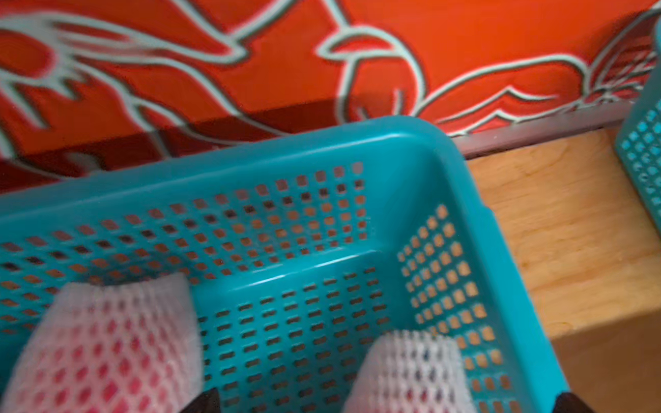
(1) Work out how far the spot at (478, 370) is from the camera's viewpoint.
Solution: 6.5 inches
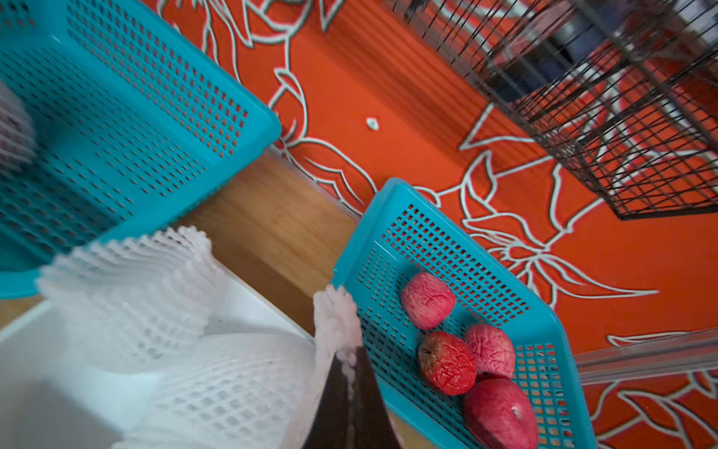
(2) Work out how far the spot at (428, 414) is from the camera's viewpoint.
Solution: 12.6 inches
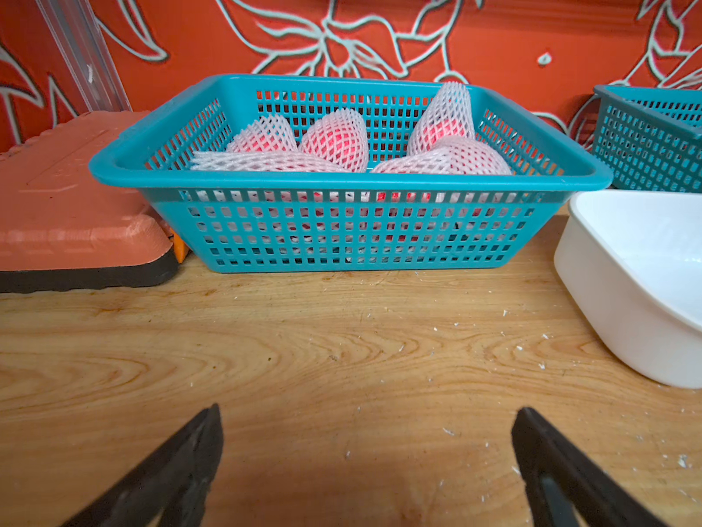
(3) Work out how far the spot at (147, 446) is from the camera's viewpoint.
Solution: 6.8 inches
